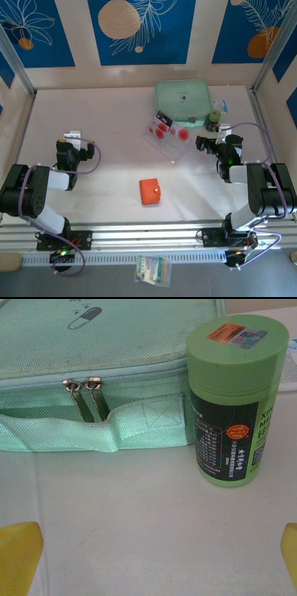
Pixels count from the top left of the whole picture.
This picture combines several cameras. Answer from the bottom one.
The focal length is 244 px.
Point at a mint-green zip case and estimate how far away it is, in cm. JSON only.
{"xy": [80, 367], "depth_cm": 15.9}
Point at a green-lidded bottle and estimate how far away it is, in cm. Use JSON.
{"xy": [237, 398], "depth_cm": 12.0}
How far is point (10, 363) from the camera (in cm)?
18.7
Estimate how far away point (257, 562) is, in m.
0.15
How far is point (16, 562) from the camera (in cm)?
7.9
